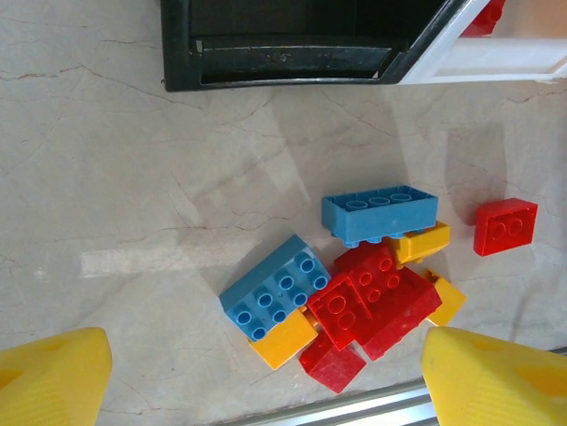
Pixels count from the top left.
- Turn the image a quarter turn anticlockwise: which of the studded blue brick at (x=371, y=216) or the blue lego at (x=280, y=286) is then nearer the right-hand edge?
A. the studded blue brick B. the blue lego
- B
- Tapping the blue lego at (x=280, y=286) on its left side as the camera sees it: will that move the blue lego at (x=280, y=286) away from the studded blue brick at (x=371, y=216)?
A. yes B. no
- B
- For someone behind the camera facing the same way, is the studded blue brick at (x=371, y=216) on their left-hand side?
A. no B. yes
- A
